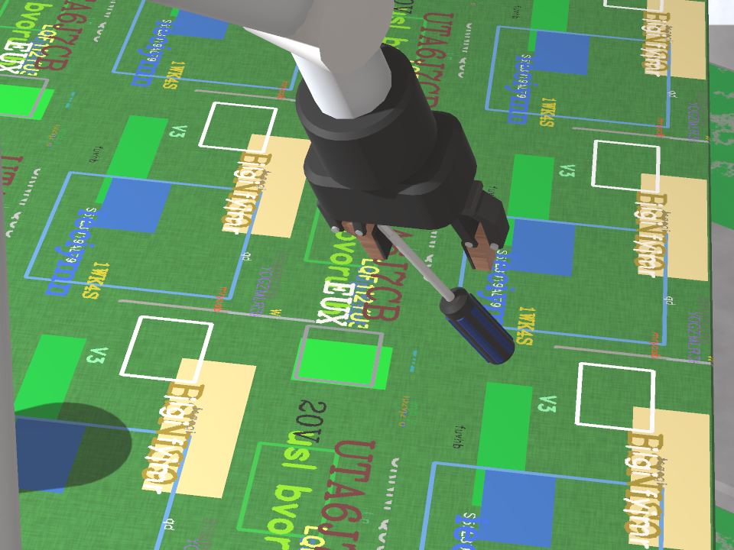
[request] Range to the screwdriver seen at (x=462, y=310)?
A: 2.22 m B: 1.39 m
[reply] B
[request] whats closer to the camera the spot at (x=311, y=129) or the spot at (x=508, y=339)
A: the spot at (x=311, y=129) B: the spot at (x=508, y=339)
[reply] A
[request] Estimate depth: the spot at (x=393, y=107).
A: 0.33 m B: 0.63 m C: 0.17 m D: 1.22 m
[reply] D
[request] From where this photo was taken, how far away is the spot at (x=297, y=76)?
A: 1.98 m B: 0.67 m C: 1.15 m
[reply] A
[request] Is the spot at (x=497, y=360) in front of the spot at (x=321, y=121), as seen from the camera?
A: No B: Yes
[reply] A
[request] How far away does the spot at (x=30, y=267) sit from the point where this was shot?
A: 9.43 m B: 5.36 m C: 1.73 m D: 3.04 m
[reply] C
